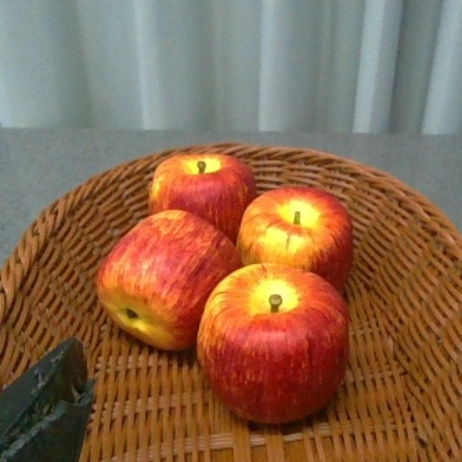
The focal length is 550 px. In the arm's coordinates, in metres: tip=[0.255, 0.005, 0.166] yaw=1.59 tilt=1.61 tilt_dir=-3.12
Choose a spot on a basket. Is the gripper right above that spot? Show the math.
Basket: pixel (432, 454)
Where the gripper would land: below the image
Gap right in the image ≈ 0.069 m
Gap up in the image ≈ 0.085 m
Image right, in the arm's axes = (cos(yaw), sin(yaw)) = (cos(1.59), sin(1.59)) = (-0.019, 1.000)
Image up, in the arm's axes = (-sin(yaw), cos(yaw)) = (-1.000, -0.019)
Move = gap right × image right + gap up × image up = 0.069 × (-0.019, 1.000) + 0.085 × (-1.000, -0.019) = (-0.086, 0.067) m
New position = tip + move = (0.255, 0.005) + (-0.086, 0.067) = (0.169, 0.072) m
Length of the move = √((-0.086)² + 0.067²) = 0.109 m
Lined up (within 0.02 m)? 0.109 ≥ 0.02, so no
